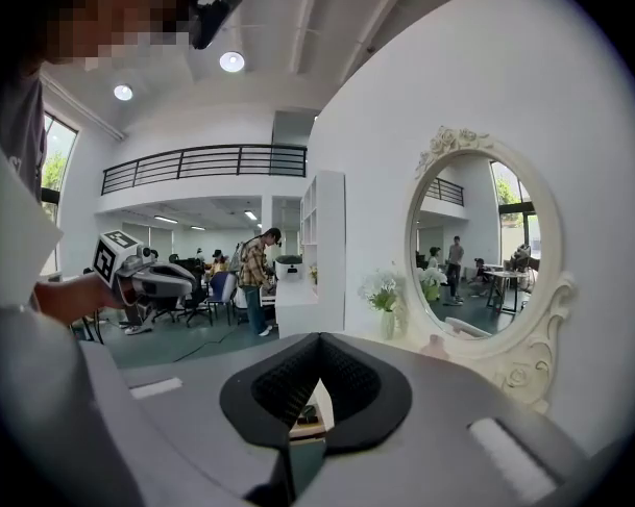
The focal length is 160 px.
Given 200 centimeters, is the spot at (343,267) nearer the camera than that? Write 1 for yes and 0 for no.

1

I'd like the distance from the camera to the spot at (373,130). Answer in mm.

about 804 millimeters

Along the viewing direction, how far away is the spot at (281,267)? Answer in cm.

about 254.7 centimeters

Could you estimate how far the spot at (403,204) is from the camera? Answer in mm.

about 610 millimeters

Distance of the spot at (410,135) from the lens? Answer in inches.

about 21.1 inches

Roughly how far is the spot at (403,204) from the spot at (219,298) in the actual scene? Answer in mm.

about 2734 millimeters

